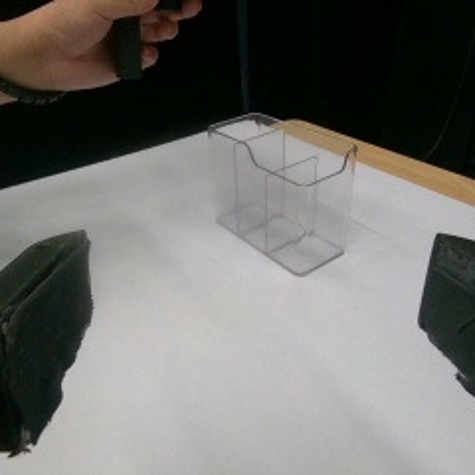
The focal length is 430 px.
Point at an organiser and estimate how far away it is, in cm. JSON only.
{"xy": [268, 185], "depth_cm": 34.9}
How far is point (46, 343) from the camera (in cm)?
7.8
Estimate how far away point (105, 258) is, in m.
0.41
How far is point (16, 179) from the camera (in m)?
1.32
